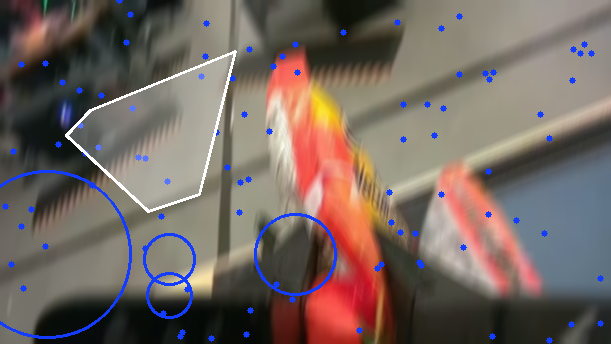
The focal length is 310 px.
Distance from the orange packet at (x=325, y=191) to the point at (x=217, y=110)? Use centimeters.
232 centimetres
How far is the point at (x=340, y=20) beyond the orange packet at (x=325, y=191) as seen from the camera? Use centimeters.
221 centimetres
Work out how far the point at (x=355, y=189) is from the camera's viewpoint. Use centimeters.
9 centimetres
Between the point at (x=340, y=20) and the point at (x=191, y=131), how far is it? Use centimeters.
137 centimetres
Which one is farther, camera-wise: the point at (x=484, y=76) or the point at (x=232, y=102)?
the point at (x=232, y=102)
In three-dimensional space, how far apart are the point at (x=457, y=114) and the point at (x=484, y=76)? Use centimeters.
28 centimetres
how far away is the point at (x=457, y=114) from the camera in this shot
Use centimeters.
148 centimetres
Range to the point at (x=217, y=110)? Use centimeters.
225 centimetres
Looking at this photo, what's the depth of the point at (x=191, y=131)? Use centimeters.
223 centimetres
